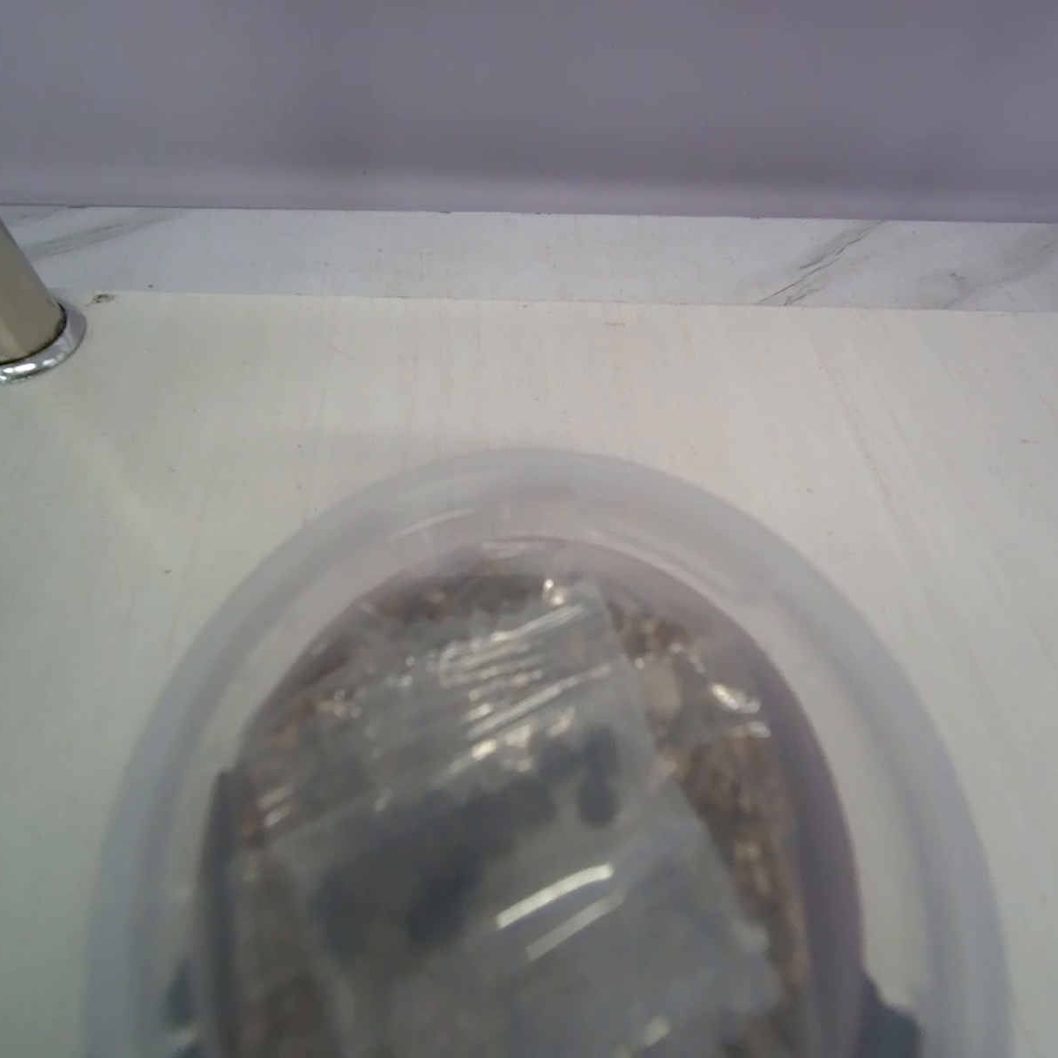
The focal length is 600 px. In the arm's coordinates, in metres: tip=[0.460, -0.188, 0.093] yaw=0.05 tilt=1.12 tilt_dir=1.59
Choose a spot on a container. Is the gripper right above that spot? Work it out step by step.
Container: at (718, 982)
Spot straight below the gripper: (522, 866)
Offset right in the picture: about 0.016 m
Offset up in the picture: about -0.016 m
Picture right, in the arm's axes = (cos(yaw), sin(yaw)) = (cos(0.05), sin(0.05)) = (0.999, 0.050)
Picture up, in the arm's axes = (-sin(yaw), cos(yaw)) = (-0.050, 0.999)
Move = offset right * picture right + offset up * picture up = 0.016 * (0.999, 0.050) + (-0.016) * (-0.050, 0.999) = (0.017, -0.015) m
New position = tip + move = (0.460, -0.188) + (0.017, -0.015) = (0.477, -0.203) m
Distance to move = sqrt(0.017^2 + (-0.015)^2) = 0.023 m
Lined up (within 0.02 m)? 0.023 >= 0.02, so no
